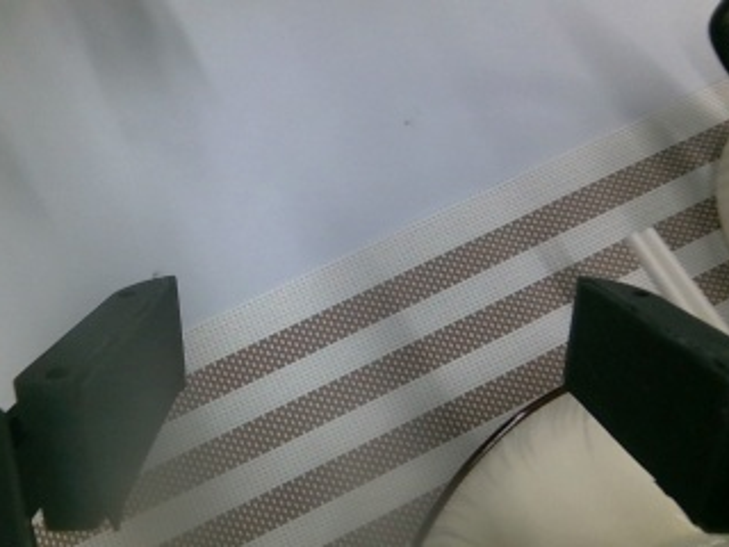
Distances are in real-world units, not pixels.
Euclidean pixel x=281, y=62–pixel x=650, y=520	20 cm
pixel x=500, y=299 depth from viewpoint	18 cm
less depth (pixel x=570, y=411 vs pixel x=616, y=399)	pixel x=616, y=399
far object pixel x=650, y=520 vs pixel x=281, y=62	pixel x=281, y=62
